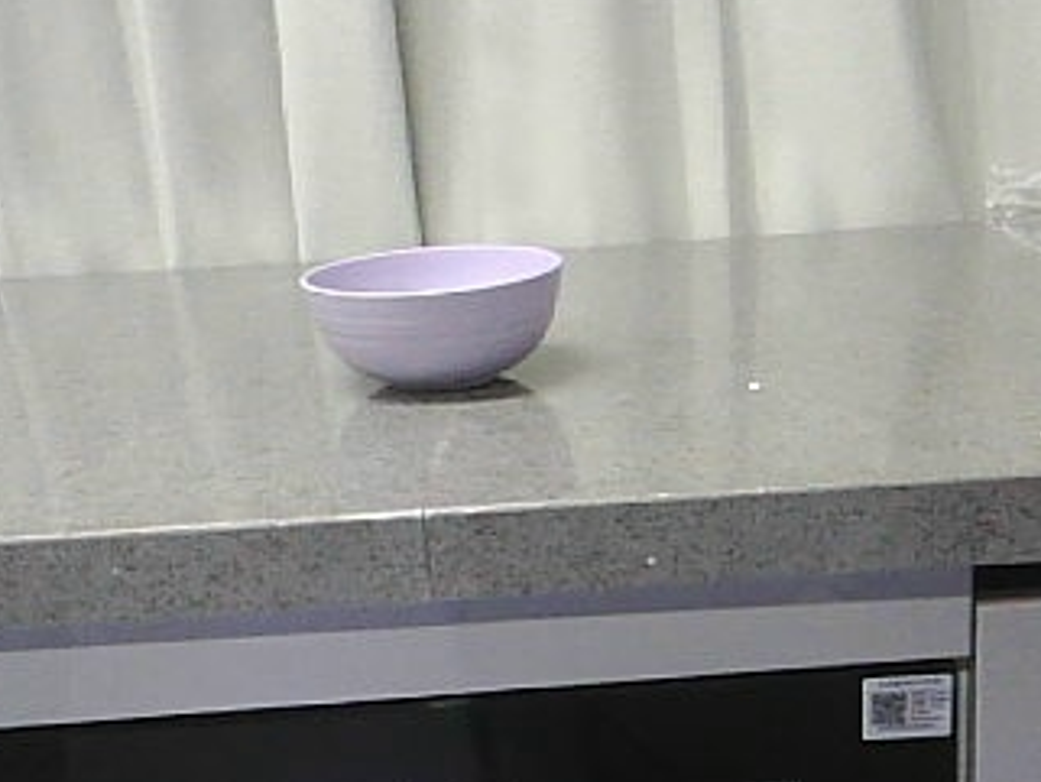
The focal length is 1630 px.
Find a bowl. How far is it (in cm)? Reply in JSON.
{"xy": [445, 316], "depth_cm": 77.6}
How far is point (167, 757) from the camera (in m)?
0.701
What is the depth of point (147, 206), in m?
1.242
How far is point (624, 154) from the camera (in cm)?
123.1
